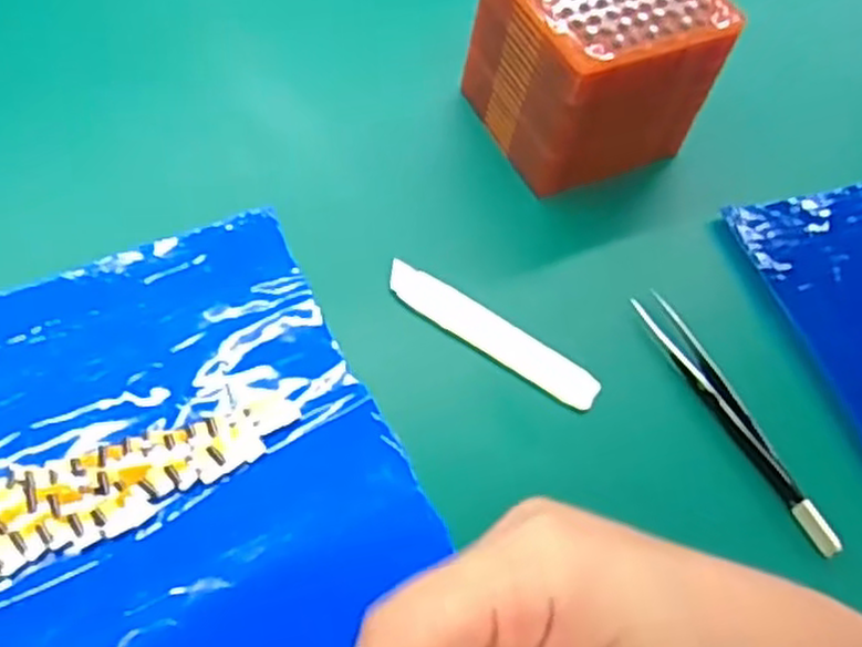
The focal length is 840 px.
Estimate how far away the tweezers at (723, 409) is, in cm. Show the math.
Edge pixels: (636, 298), (835, 556)
Real size across the view ~ 13.5 cm
Size in pixels = sqrt((835 - 636)**2 + (556 - 298)**2) = 326 px
Distance = focal length * real size / size in pixels = 840 * 13.5 / 326 = 34.8 cm
